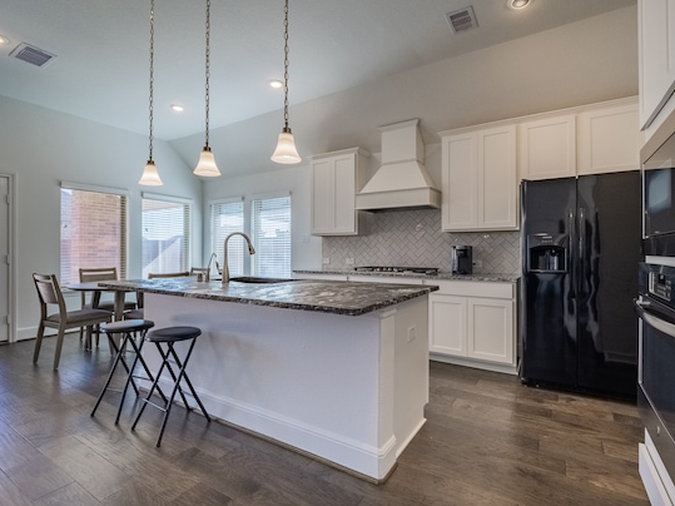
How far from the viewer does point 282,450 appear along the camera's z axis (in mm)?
2061

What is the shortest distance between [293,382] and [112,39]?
3400 mm

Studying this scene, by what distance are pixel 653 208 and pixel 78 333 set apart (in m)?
6.28

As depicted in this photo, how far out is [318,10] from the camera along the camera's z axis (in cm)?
263

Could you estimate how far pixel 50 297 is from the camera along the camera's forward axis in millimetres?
3757

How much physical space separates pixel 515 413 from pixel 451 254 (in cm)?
204

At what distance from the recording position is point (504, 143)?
3410 millimetres

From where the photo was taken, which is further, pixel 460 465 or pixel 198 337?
pixel 198 337

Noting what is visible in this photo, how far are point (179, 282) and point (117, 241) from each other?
11.5 feet

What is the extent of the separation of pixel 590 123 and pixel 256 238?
4.92m

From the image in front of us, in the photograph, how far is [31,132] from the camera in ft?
15.0

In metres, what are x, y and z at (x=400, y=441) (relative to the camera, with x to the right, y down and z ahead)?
(0.37, 1.08, 1.98)

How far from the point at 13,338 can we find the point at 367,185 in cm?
478

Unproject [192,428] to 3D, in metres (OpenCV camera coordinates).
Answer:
(-0.94, 1.15, 2.33)

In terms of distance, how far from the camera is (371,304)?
5.21 feet

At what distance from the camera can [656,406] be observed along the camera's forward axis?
1.36m

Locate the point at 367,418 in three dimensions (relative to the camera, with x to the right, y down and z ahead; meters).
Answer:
(0.16, 0.86, 1.80)

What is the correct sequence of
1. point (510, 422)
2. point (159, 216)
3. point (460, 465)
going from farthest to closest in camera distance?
point (159, 216) > point (510, 422) > point (460, 465)

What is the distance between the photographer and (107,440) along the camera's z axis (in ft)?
7.25

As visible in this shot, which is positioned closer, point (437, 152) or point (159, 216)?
point (437, 152)

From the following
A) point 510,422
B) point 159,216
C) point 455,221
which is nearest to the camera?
point 510,422

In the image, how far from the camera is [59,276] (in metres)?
4.86

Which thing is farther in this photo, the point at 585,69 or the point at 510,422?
the point at 585,69
